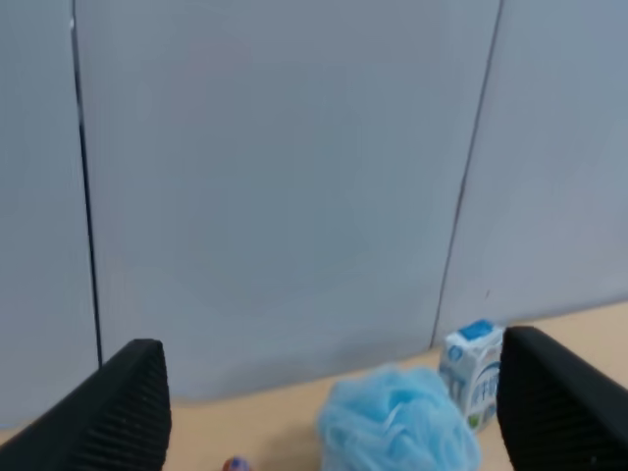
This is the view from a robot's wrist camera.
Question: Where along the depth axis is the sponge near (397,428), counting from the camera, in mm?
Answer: About 457 mm.

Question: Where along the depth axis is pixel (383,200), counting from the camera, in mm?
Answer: About 615 mm.

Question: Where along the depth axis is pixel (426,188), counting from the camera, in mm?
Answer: About 631 mm.

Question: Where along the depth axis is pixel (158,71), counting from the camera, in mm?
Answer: About 464 mm.

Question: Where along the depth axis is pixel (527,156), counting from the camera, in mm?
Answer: About 670 mm.

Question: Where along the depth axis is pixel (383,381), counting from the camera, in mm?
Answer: About 494 mm.

